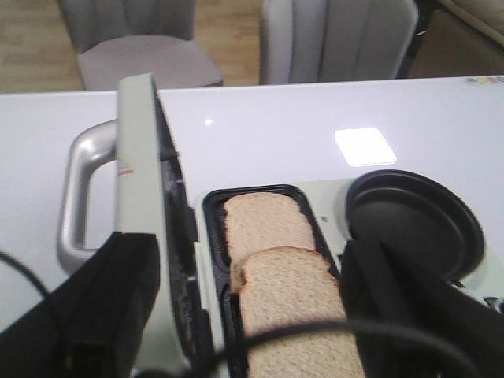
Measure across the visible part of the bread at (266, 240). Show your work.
Actual span ≈ 9.8 cm
Edge pixels: (228, 244), (313, 236)
Span in pixels = √((313 - 228)² + (244 - 236)²) = 85 px
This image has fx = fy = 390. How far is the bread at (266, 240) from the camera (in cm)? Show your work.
Distance = focal length × actual span / span in pixels = 390 × 9.8 / 85 = 45.0 cm
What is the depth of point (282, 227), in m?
0.450
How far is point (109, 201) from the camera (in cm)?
54.1
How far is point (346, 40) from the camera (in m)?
1.262
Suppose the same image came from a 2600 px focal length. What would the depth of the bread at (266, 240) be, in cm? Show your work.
Distance = focal length × actual span / span in pixels = 2600 × 9.8 / 85 = 299.8 cm
